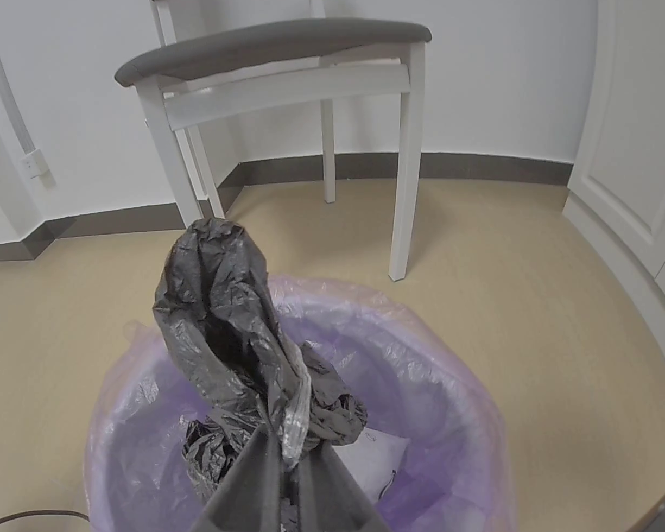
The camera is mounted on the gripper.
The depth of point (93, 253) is 71.4 centimeters.
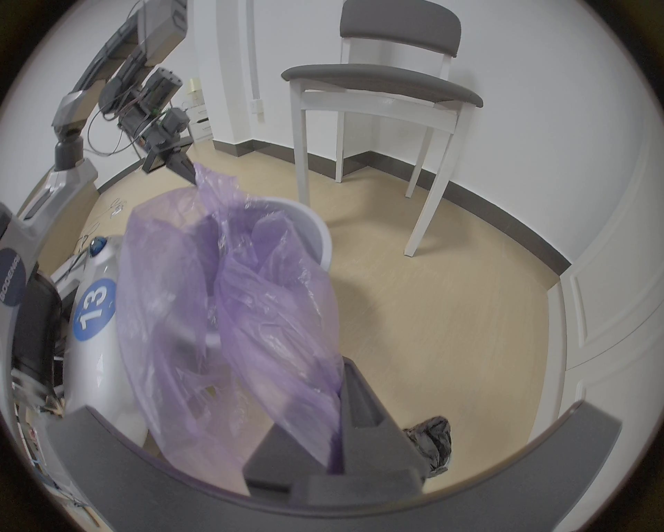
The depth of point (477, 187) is 62.4 centimeters.
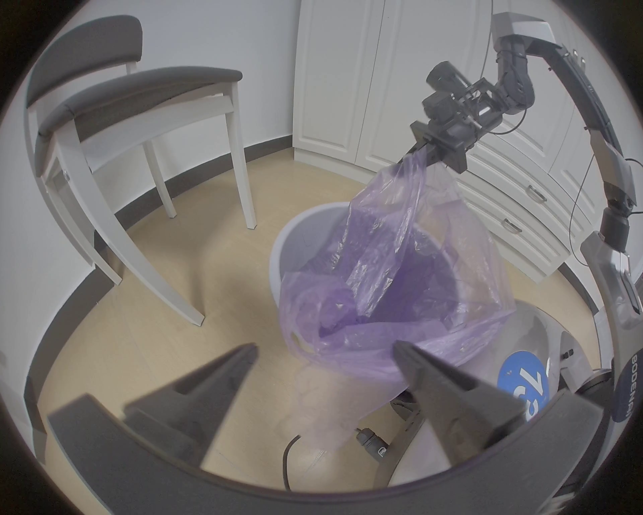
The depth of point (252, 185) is 73.1 centimeters.
